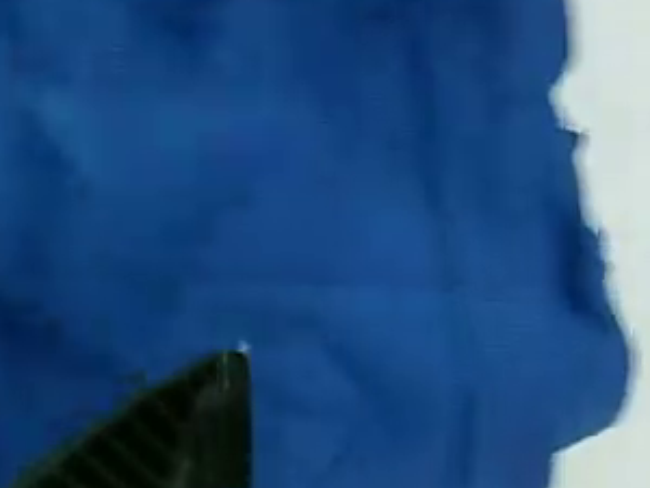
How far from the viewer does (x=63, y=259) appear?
0.225 meters

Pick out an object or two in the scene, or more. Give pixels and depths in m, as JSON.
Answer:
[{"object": "blue shirt", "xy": [176, 224], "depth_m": 0.229}]

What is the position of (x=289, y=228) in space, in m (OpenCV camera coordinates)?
(-0.009, -0.004, 0.233)

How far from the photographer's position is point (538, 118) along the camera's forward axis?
0.247 m

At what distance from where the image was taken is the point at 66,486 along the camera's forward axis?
102 millimetres

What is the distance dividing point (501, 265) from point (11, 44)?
13.1 cm

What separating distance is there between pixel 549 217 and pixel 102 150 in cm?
11.1

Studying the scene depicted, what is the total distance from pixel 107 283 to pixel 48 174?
0.029 meters

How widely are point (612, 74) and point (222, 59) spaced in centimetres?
13.9

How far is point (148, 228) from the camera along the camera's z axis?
0.228 m

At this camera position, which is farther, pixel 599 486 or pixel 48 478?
pixel 599 486

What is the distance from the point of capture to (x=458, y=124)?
244 millimetres

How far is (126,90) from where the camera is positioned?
236 mm

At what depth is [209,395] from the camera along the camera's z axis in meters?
0.122

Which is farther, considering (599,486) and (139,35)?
(599,486)

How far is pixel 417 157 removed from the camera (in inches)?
9.54

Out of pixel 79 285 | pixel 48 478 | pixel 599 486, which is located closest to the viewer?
pixel 48 478

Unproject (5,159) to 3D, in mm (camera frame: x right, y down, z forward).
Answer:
(-75, -20, 228)
